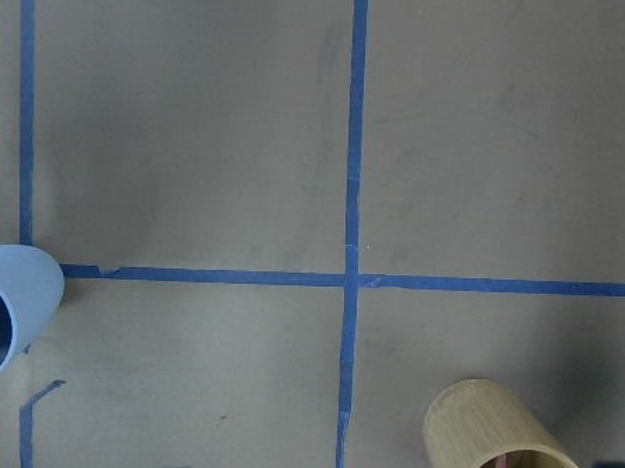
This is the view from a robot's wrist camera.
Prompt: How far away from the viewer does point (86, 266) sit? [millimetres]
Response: 498 millimetres.

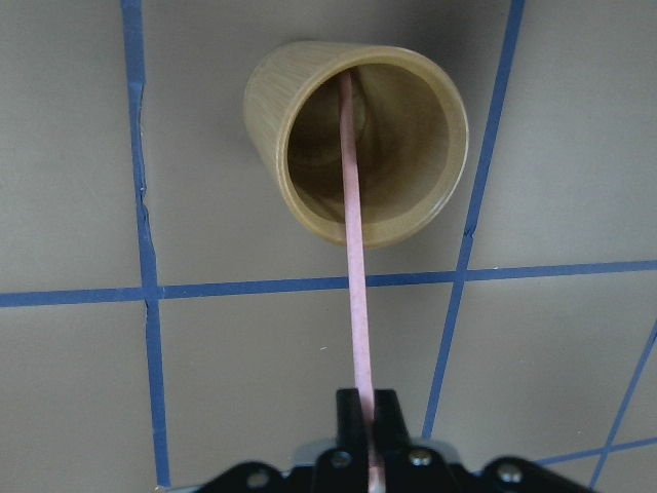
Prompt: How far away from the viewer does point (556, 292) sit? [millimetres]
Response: 424 millimetres.

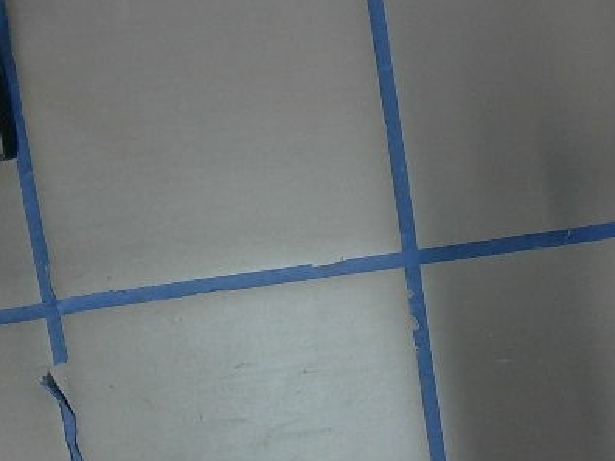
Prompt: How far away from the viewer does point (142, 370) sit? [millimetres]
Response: 483 millimetres.

